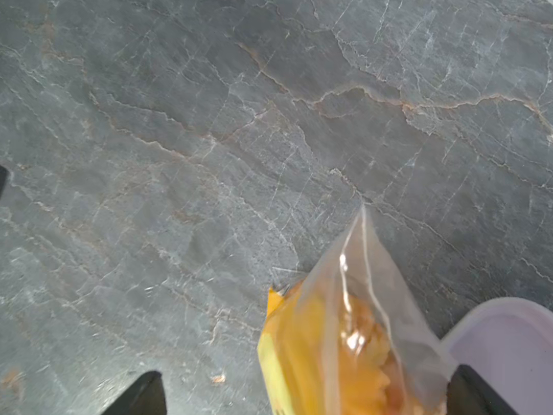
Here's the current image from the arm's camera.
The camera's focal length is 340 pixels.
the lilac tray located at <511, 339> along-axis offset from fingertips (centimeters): 8.5
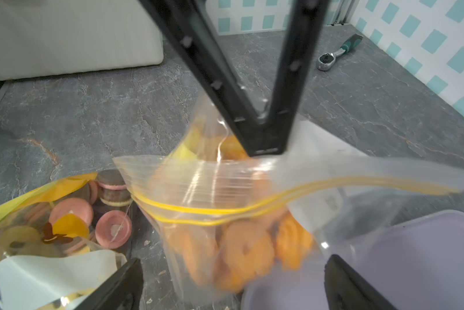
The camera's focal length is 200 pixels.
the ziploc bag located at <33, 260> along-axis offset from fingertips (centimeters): 1.1
